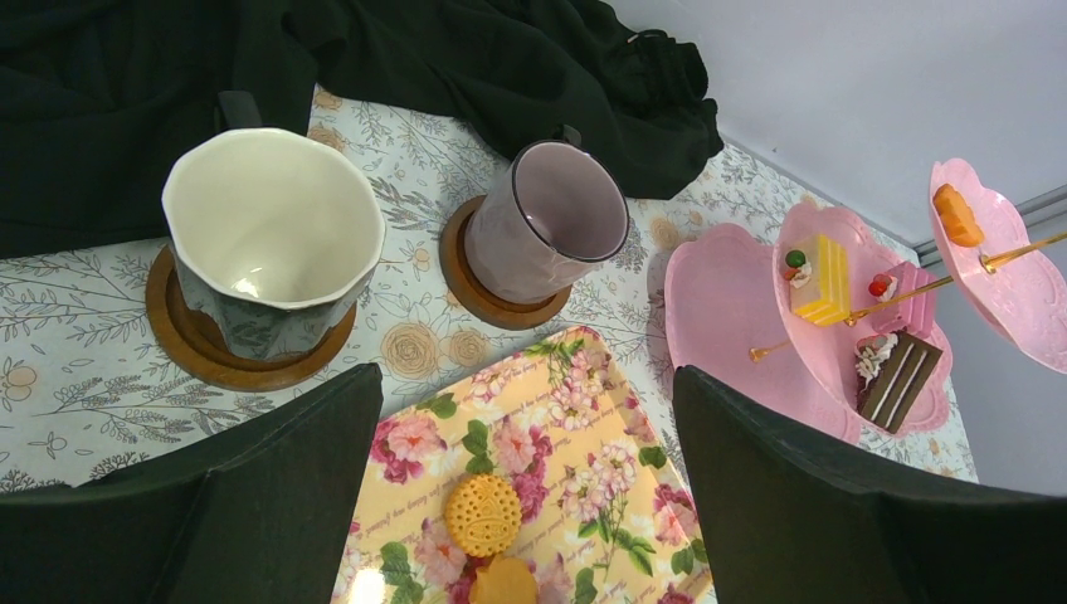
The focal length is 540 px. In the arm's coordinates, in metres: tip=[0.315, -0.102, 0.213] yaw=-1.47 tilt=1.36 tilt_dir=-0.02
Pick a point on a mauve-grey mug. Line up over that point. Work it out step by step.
Mauve-grey mug: pixel (554, 220)
Going straight down, the gripper lands at: (358, 475)
Error right in the image ~ 0.111 m
Error up in the image ~ 0.189 m
Image right, in the arm's axes = (cos(yaw), sin(yaw)) = (cos(-1.47), sin(-1.47)) = (0.101, -0.995)
Image up, in the arm's axes = (-sin(yaw), cos(yaw)) = (0.995, 0.101)
Move = error right * image right + error up * image up = 0.111 * (0.101, -0.995) + 0.189 * (0.995, 0.101) = (0.199, -0.091) m
Goal = tip + move = (0.315, -0.102) + (0.199, -0.091) = (0.514, -0.193) m
Length of the move = sqrt(0.199**2 + (-0.091)**2) = 0.219 m
Already lined up (within 0.02 m)? 0.219 >= 0.02, so no
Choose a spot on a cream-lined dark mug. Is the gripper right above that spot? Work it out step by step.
Cream-lined dark mug: pixel (271, 239)
Going straight down, the gripper lands at: (358, 475)
Error right in the image ~ -0.072 m
Error up in the image ~ 0.114 m
Image right, in the arm's axes = (cos(yaw), sin(yaw)) = (cos(-1.47), sin(-1.47)) = (0.101, -0.995)
Image up, in the arm's axes = (-sin(yaw), cos(yaw)) = (0.995, 0.101)
Move = error right * image right + error up * image up = -0.072 * (0.101, -0.995) + 0.114 * (0.995, 0.101) = (0.106, 0.083) m
Goal = tip + move = (0.315, -0.102) + (0.106, 0.083) = (0.421, -0.019) m
Length of the move = sqrt(0.106**2 + 0.083**2) = 0.135 m
Lined up (within 0.02 m)? 0.135 >= 0.02, so no
